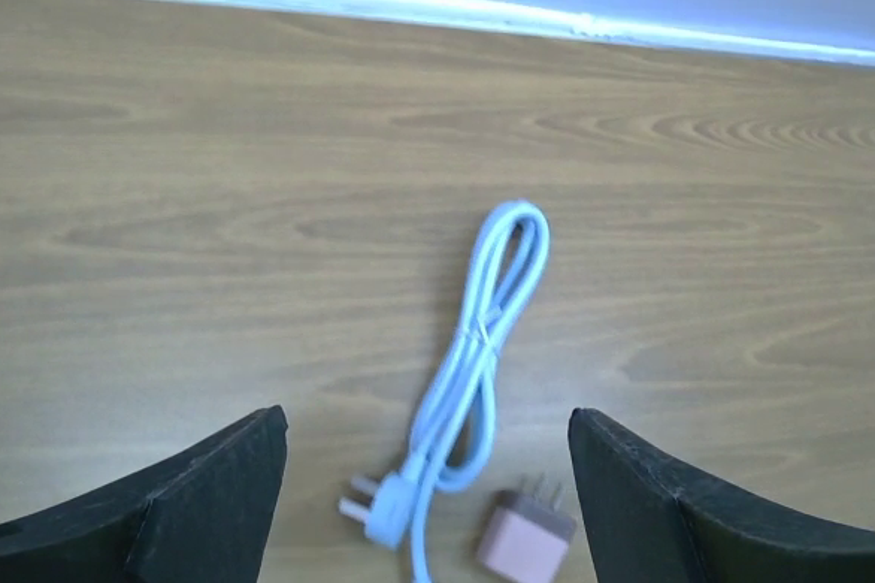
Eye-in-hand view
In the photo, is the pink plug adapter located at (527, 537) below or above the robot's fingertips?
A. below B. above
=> A.
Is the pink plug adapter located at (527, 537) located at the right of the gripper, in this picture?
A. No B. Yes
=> B.
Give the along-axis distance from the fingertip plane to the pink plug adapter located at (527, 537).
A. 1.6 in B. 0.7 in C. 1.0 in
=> A.
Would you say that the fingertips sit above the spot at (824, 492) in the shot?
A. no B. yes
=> B.
